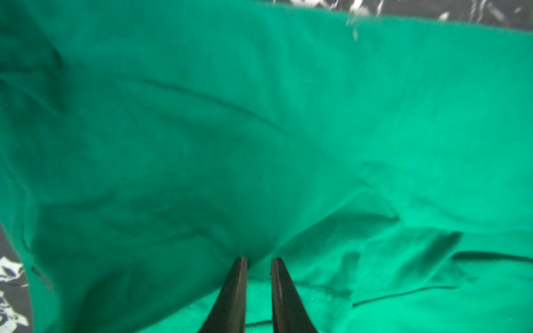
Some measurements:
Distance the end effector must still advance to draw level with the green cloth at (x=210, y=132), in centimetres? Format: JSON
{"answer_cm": 3.0}
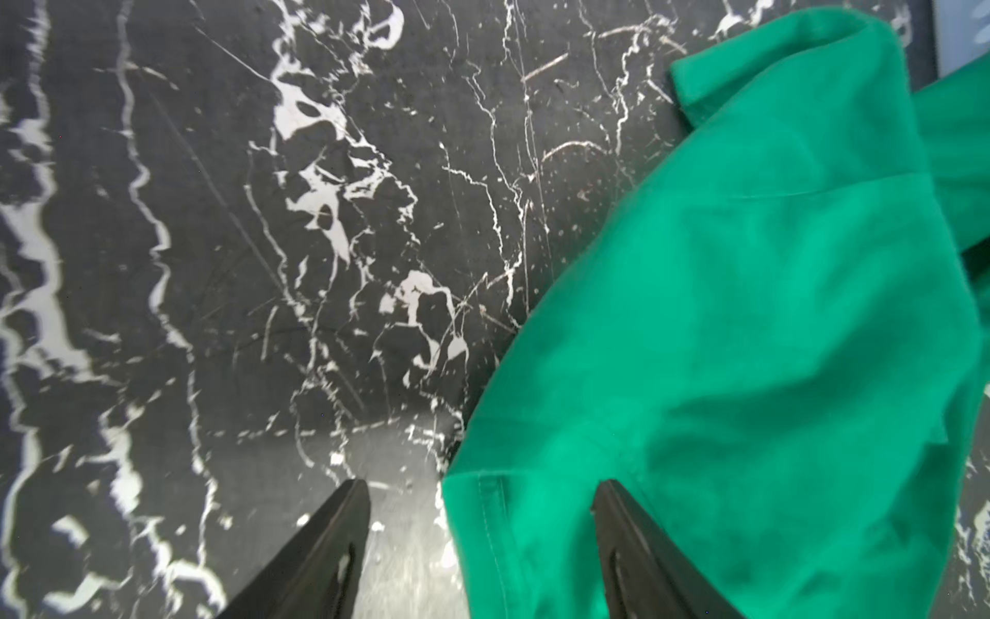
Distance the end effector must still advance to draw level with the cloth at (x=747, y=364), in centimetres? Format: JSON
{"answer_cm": 5.2}
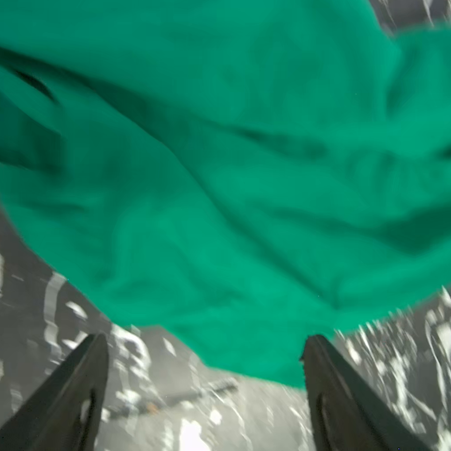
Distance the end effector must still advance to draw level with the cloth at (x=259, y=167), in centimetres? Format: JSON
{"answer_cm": 13.3}
